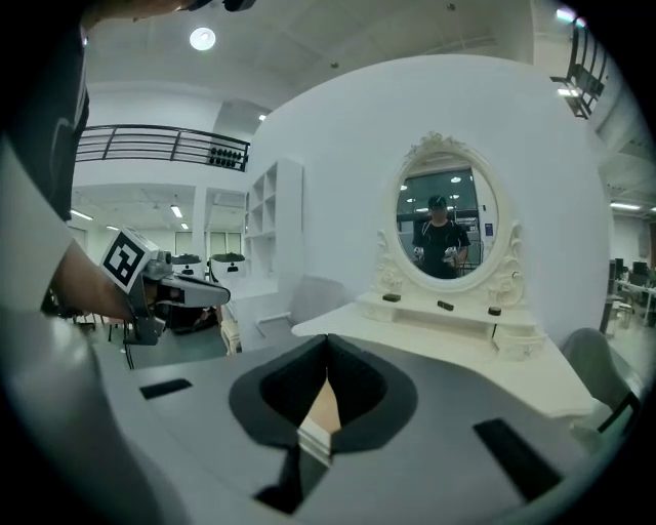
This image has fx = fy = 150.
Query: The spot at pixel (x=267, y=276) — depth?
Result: 1812 millimetres
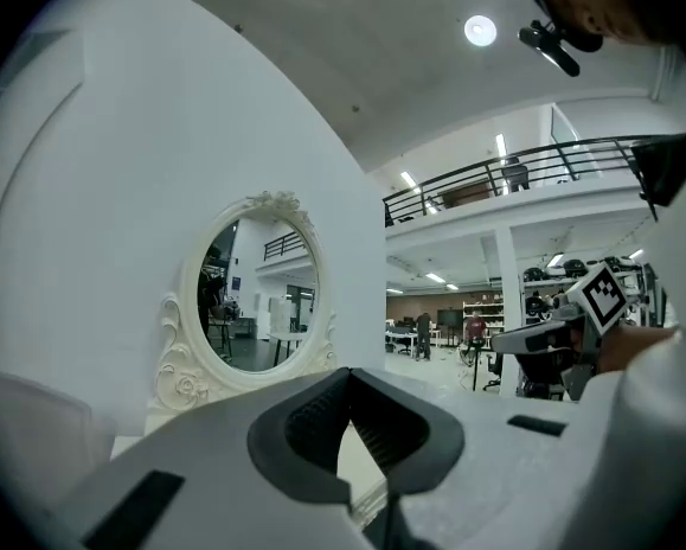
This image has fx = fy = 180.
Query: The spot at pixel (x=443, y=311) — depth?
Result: 5815 millimetres
